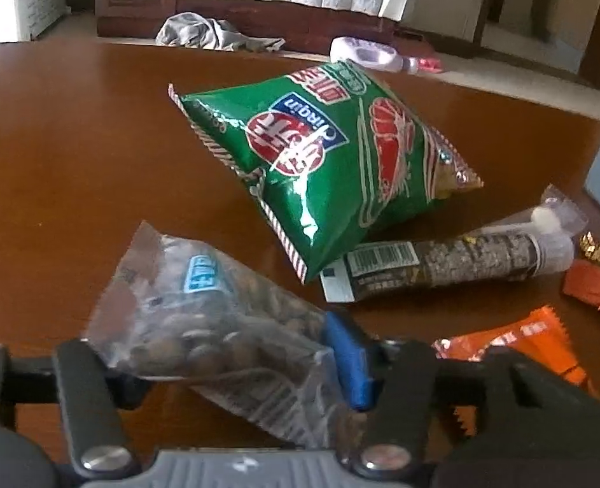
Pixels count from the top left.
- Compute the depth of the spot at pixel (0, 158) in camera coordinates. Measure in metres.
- 0.247 metres
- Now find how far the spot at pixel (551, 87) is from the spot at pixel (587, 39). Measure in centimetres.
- 111.8 centimetres
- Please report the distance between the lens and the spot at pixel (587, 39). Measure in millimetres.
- 2859 millimetres
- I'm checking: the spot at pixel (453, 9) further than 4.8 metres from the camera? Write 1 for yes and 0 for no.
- 0
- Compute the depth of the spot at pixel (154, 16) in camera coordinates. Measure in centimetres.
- 173.9 centimetres
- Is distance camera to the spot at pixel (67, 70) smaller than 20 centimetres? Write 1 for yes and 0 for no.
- 0
